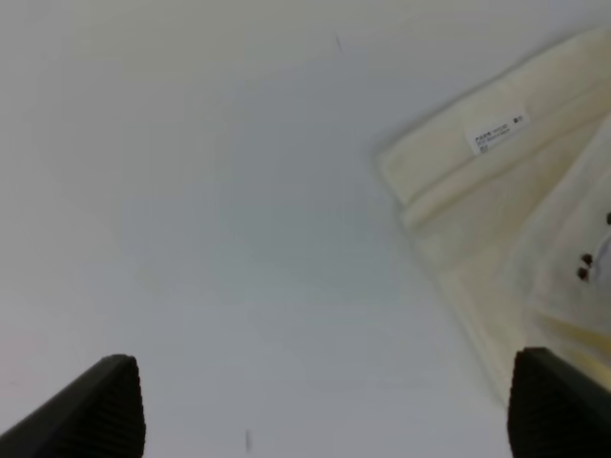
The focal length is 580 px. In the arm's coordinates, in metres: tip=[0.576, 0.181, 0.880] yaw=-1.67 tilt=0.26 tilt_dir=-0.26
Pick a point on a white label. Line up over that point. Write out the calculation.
White label: at (496, 132)
Where the gripper would land: (304, 253)
Error right in the picture ~ 0.087 m
Error up in the picture ~ 0.055 m
Picture right, in the arm's axes = (cos(yaw), sin(yaw)) = (cos(-1.67), sin(-1.67)) = (-0.099, -0.995)
Picture up, in the arm's axes = (-sin(yaw), cos(yaw)) = (0.995, -0.099)
Move = error right * picture right + error up * picture up = 0.087 * (-0.099, -0.995) + 0.055 * (0.995, -0.099) = (0.046, -0.092) m
New position = tip + move = (0.576, 0.181) + (0.046, -0.092) = (0.622, 0.089) m
Length of the move = sqrt(0.046**2 + (-0.092)**2) = 0.103 m
Lined up before moving (within 0.02 m)? 0.103 >= 0.02, so no
